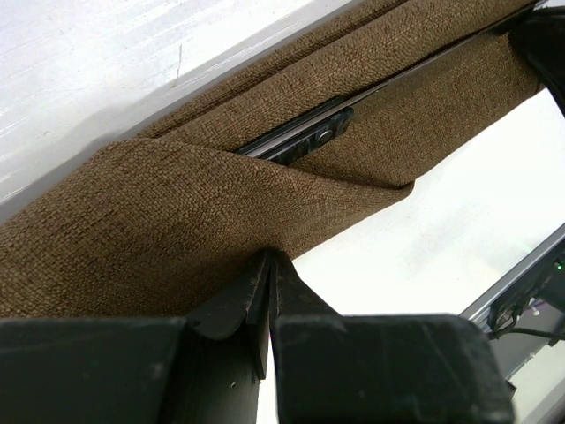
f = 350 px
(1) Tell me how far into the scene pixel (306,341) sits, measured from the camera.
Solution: 33 mm
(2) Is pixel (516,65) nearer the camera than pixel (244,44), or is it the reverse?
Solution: pixel (244,44)
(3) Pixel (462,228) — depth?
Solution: 259 mm
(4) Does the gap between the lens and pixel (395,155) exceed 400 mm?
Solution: no
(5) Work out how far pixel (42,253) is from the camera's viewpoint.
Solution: 90 mm
